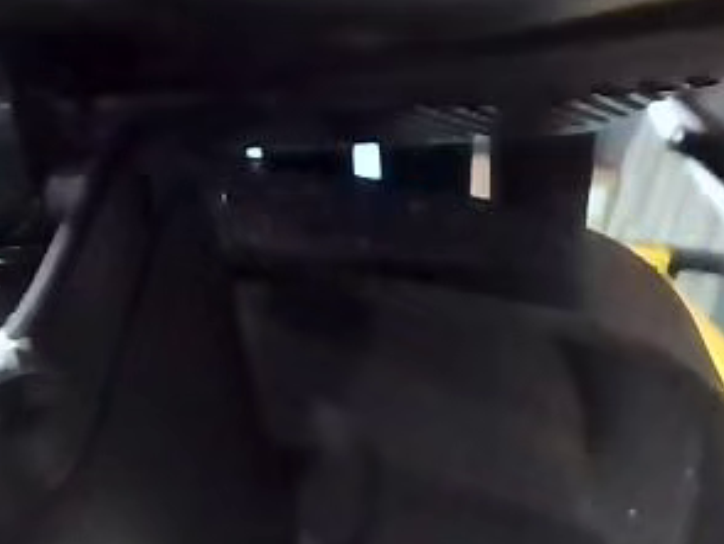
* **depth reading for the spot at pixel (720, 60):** 0.072 m
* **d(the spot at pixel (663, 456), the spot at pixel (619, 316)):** 0.020 m
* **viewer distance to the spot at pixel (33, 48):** 0.061 m
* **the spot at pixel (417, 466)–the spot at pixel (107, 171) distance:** 0.057 m
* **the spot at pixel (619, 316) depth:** 0.110 m
